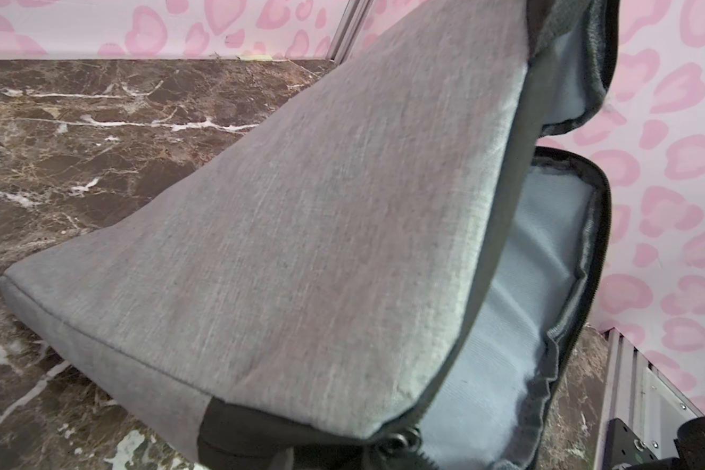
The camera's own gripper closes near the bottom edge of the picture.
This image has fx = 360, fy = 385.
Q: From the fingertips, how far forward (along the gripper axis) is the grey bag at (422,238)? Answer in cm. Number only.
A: 2.8
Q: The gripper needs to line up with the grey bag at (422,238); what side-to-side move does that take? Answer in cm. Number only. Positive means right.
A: 2.6
